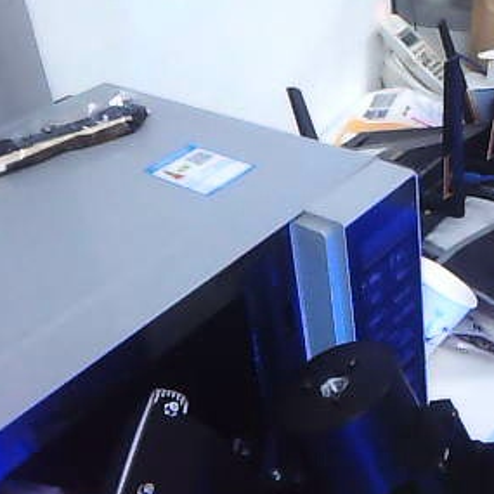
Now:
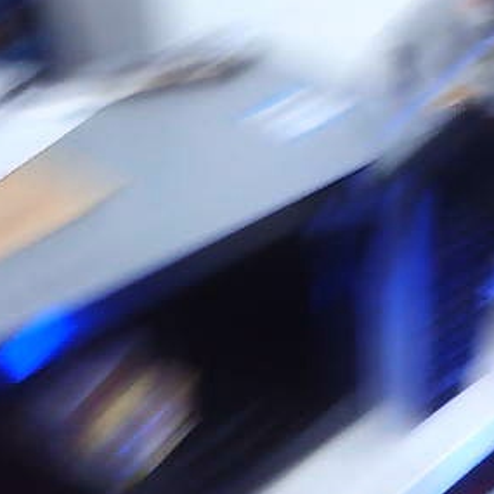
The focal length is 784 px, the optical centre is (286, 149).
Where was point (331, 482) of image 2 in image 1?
out of view
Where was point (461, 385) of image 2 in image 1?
hidden
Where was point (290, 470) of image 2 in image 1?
out of view
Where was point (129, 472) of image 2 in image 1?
out of view
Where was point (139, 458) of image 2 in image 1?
out of view
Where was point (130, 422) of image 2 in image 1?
out of view
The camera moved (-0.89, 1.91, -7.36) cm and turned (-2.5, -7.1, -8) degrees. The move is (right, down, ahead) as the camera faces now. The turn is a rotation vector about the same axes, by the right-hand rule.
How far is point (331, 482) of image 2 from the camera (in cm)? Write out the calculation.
Match in image 1: out of view, so can't triangulate
Depth by eye ~ 62.6 cm
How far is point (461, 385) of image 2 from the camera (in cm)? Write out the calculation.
Match in image 1: hidden, so can't triangulate
Depth by eye ~ 66.3 cm
